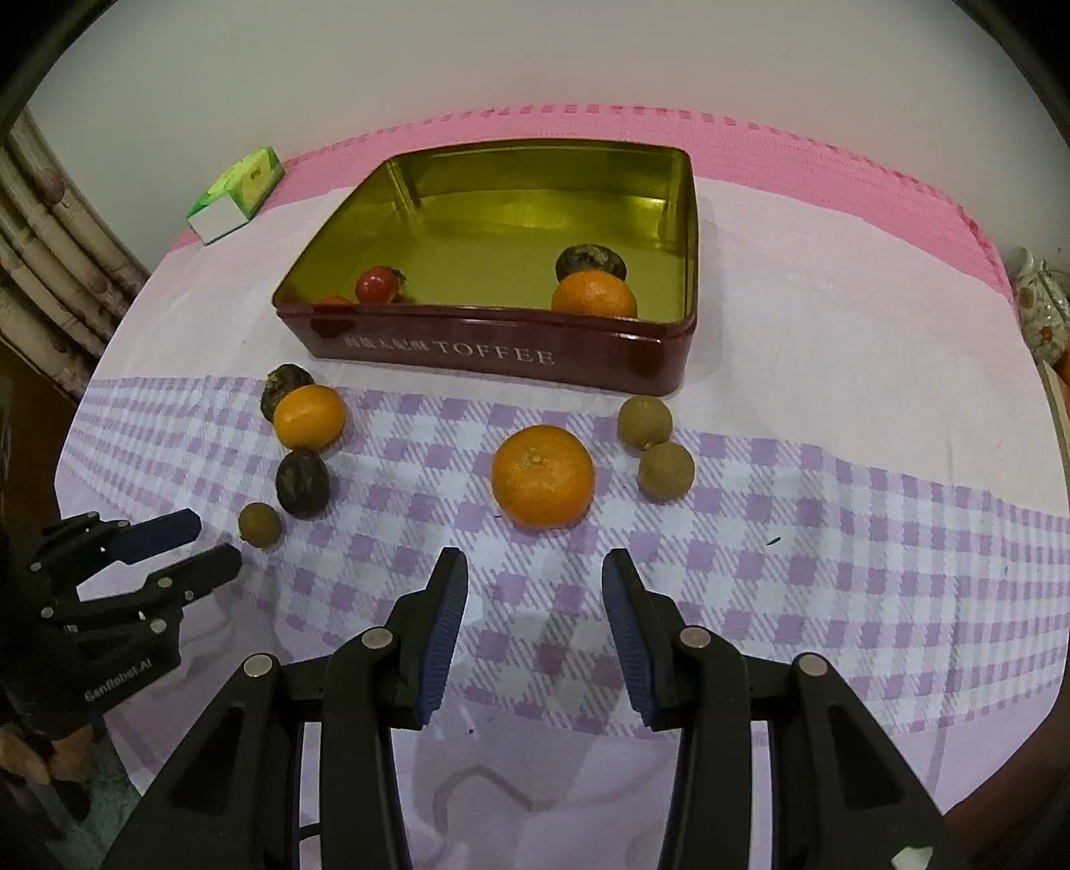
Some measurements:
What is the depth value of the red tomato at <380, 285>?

Approximately 22.8 cm

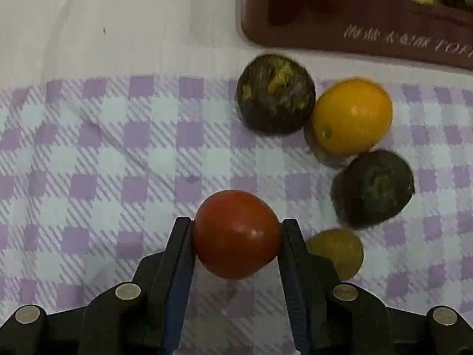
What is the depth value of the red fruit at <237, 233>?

Approximately 10.5 cm

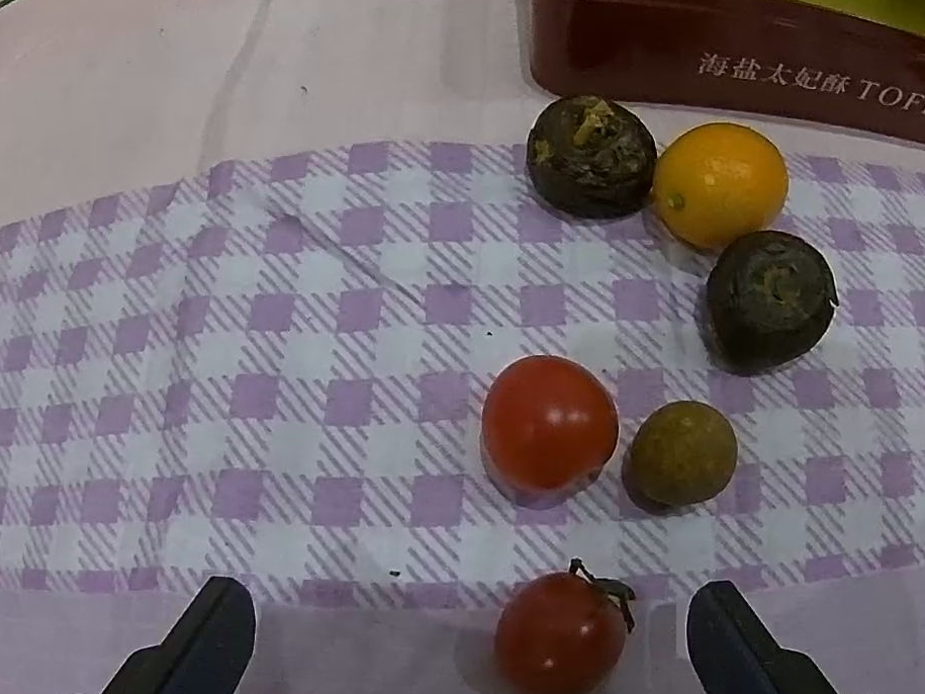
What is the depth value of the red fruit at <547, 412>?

Approximately 13.2 cm

